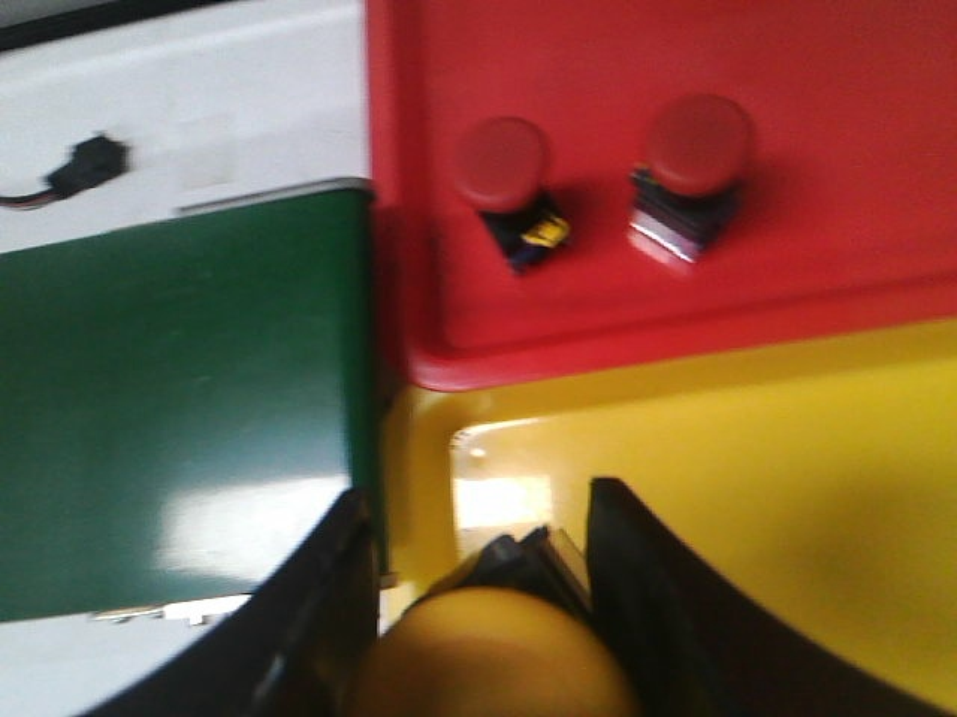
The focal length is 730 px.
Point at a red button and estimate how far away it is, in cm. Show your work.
Position in the image: (703, 135)
Opposite edges: (648, 145), (752, 145)
Size in pixels = 752 − 648 = 104 px
Actual size ≈ 3.6 cm
Distance from the camera = focal length × actual size ÷ size in pixels = 730 × 3.6 ÷ 104 = 25.3 cm
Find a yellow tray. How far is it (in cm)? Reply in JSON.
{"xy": [799, 462], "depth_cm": 30.3}
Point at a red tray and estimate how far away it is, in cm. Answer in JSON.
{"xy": [839, 242], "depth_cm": 31.8}
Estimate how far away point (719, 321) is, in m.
0.29
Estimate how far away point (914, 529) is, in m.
0.29
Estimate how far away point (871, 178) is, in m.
0.32
